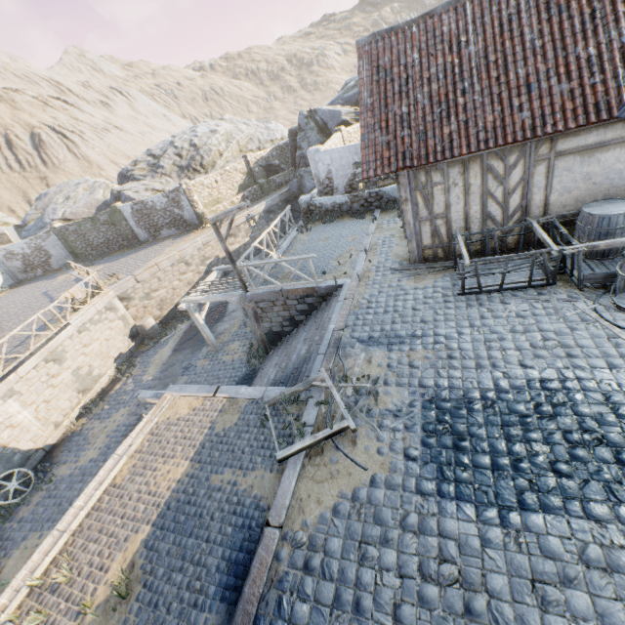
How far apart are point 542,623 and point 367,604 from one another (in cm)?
184

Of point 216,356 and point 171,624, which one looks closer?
point 171,624

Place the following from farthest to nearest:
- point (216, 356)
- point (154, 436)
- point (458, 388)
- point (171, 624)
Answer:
point (216, 356)
point (154, 436)
point (458, 388)
point (171, 624)

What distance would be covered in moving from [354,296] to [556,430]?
5.73 metres

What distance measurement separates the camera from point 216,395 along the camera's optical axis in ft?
25.2

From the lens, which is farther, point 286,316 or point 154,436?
point 286,316

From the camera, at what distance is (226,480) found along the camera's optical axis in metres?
5.74

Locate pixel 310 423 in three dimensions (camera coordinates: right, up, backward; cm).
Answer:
(-5, -217, -611)

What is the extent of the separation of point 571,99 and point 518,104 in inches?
39.4

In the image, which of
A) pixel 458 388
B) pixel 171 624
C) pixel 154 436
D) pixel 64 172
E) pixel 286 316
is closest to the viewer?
pixel 171 624

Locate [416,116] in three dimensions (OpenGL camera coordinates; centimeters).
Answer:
(271, 511, -815)

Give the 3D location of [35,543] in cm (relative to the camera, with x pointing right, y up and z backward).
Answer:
(-854, -713, -964)

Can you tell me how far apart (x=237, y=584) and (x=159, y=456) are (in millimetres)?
3280

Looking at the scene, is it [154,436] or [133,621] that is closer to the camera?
[133,621]

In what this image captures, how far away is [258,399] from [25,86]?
8811 cm

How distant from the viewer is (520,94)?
283 inches

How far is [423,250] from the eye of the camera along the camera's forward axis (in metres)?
9.44

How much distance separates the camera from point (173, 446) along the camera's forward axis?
6789mm

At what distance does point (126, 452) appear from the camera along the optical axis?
691 centimetres

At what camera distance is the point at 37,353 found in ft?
43.3

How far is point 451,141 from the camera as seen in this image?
768 cm

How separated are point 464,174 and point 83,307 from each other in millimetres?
17492

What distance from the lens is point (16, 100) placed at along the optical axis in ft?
167
